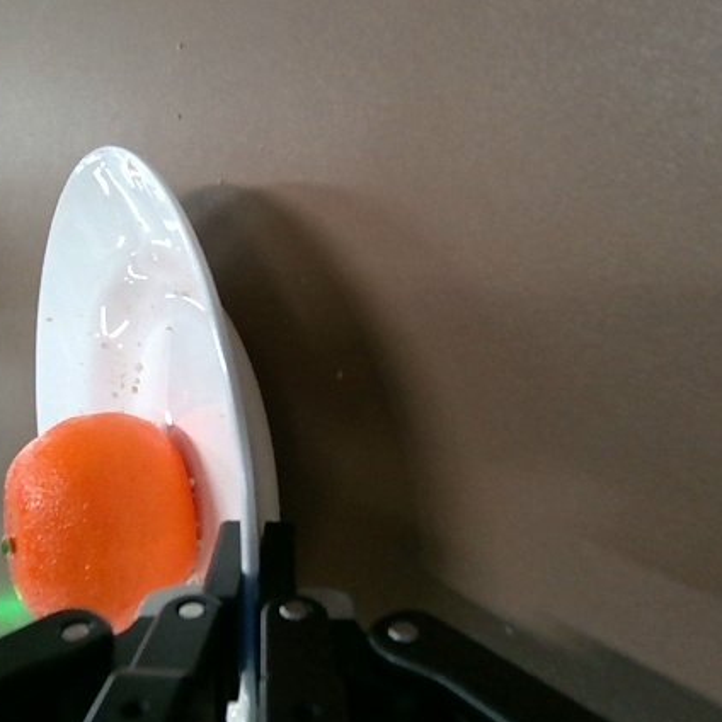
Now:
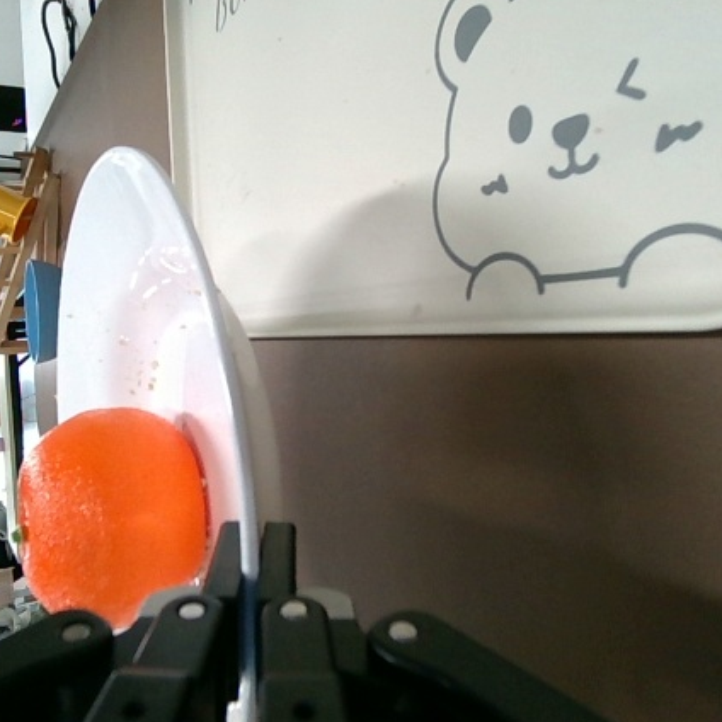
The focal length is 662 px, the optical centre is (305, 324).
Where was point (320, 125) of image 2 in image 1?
out of view
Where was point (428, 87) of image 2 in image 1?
out of view
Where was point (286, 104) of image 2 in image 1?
out of view
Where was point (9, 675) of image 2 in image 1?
on the gripper
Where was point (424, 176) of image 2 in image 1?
out of view
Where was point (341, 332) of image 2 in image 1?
out of view
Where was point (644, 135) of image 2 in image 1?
out of view
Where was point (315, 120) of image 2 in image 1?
out of view
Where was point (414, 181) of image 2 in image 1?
out of view
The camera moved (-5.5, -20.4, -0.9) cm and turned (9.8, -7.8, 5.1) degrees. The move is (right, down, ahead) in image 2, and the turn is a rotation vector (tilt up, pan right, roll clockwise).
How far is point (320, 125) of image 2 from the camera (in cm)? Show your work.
In image 1: out of view, so can't triangulate
Depth by eye ~ 29.0 cm
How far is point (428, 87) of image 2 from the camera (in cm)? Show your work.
In image 1: out of view, so can't triangulate
Depth by eye ~ 22.6 cm
